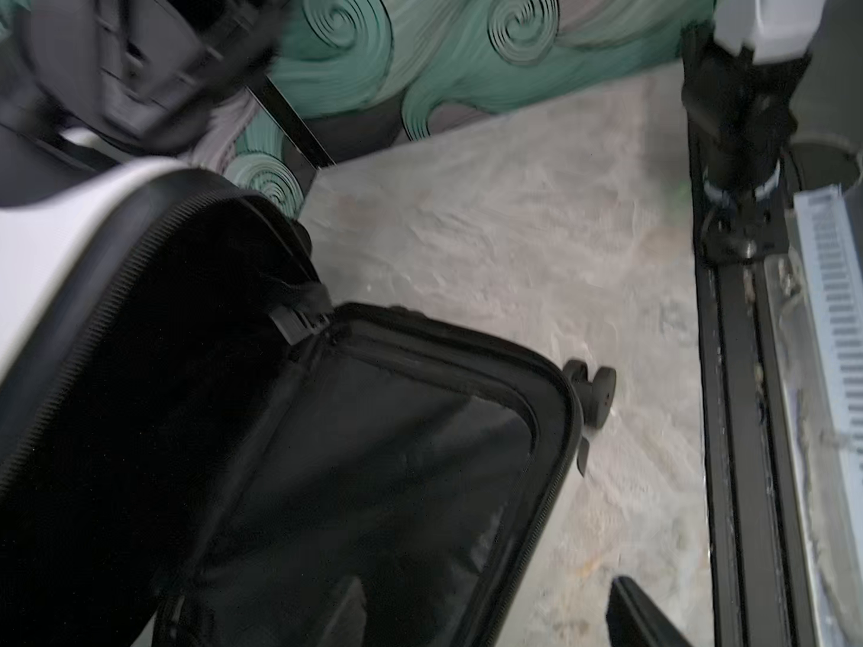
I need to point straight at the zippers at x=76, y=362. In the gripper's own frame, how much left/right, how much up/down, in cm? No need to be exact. Go 15 cm to the left and 2 cm up.
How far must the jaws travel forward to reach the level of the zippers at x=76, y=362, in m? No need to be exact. Close to 0.07 m.
